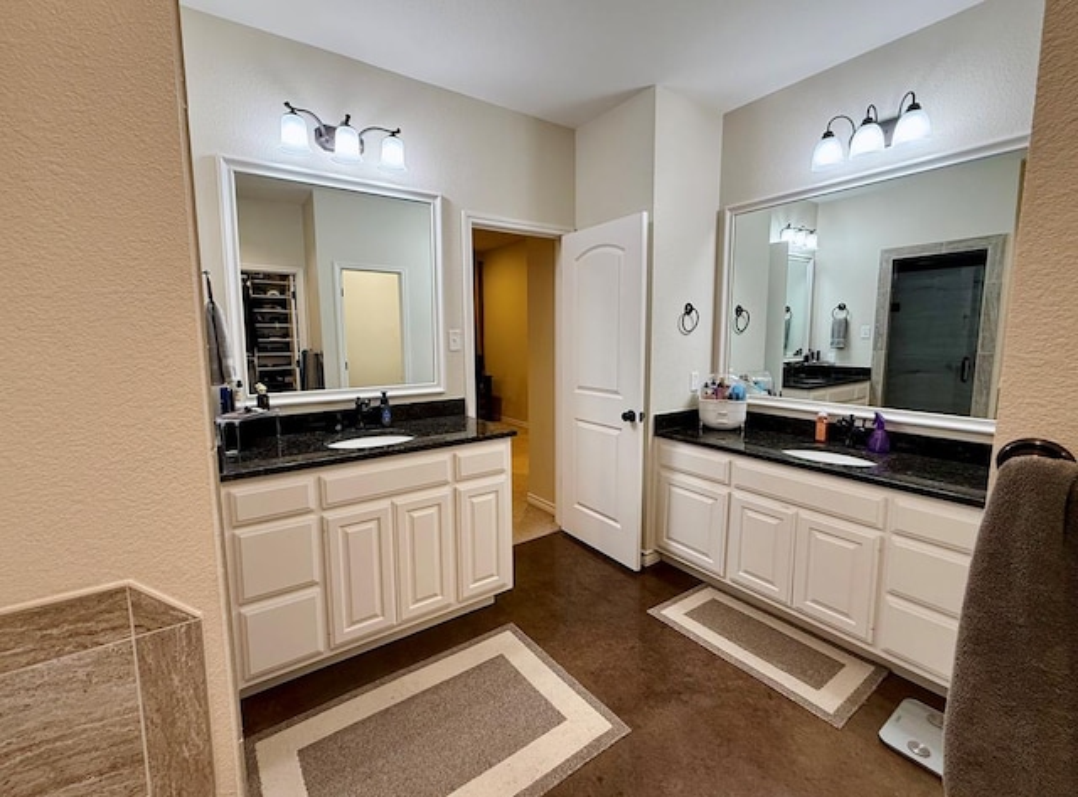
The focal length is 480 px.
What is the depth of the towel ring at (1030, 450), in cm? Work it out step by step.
Endpoints: (995, 461), (1073, 455)
Physical size ≈ 9.9 cm
Size in pixels = √((1073 - 995)² + (461 - 455)²) = 78 px
Distance = focal length · physical size / size in pixels = 480 · 9.9 / 78 = 60.9 cm
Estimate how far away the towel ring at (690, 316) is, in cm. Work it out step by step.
Endpoints: (694, 306), (681, 334)
Physical size ≈ 18.3 cm
Size in pixels = √((694 - 681)² + (334 - 306)²) = 31 px
Distance = focal length · physical size / size in pixels = 480 · 18.3 / 31 = 283.4 cm
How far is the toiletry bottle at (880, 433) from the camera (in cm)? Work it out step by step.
Endpoints: (881, 413), (874, 453)
Physical size ≈ 18.5 cm
Size in pixels = √((881 - 874)² + (453 - 413)²) = 41 px
Distance = focal length · physical size / size in pixels = 480 · 18.5 / 41 = 216.6 cm
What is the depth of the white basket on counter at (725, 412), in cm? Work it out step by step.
Endpoints: (698, 413), (746, 415)
Physical size ≈ 27.4 cm
Size in pixels = √((746 - 698)² + (415 - 413)²) = 48 px
Distance = focal length · physical size / size in pixels = 480 · 27.4 / 48 = 274.0 cm
